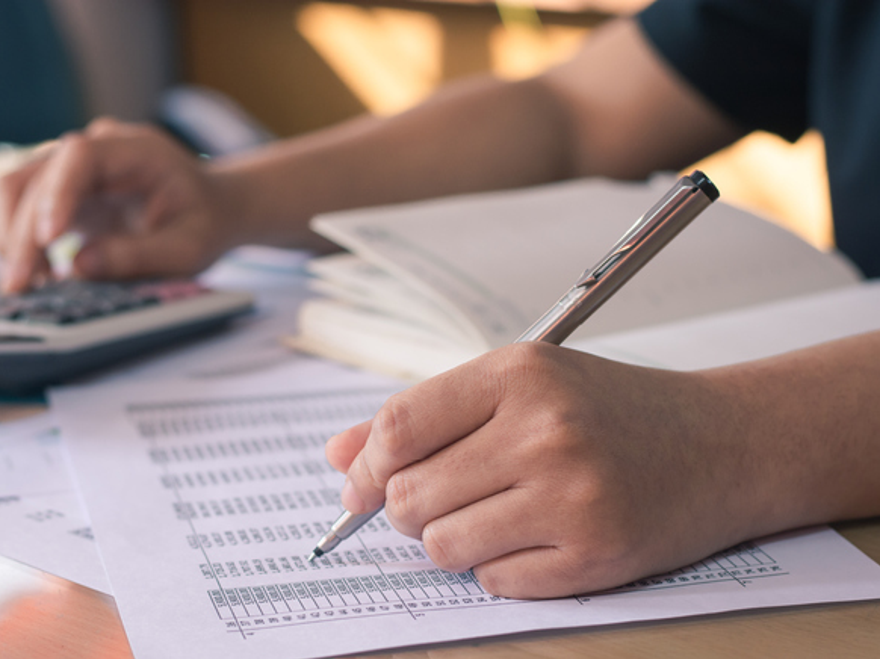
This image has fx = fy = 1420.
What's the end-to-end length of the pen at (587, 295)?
0.130 meters
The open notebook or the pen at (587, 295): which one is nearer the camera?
The pen
